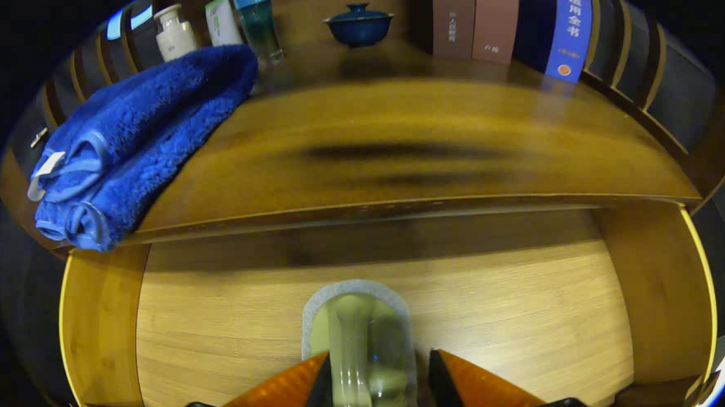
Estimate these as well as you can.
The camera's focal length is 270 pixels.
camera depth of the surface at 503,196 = 3.4 inches
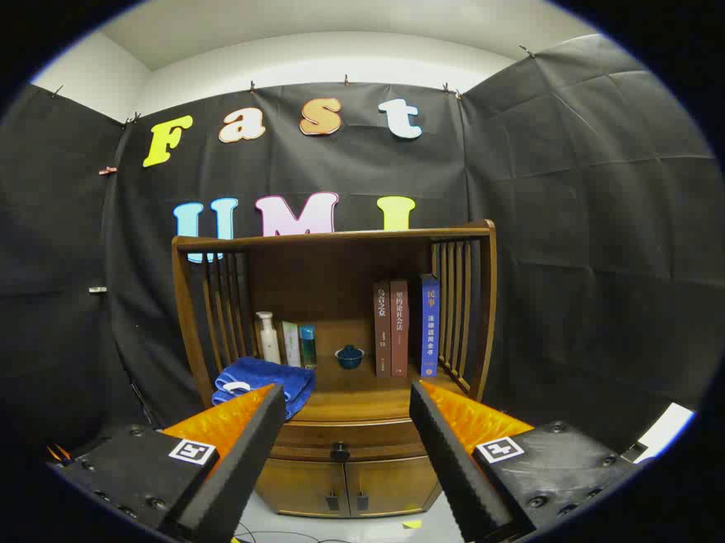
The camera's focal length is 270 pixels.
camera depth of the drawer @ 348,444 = 17.2 inches
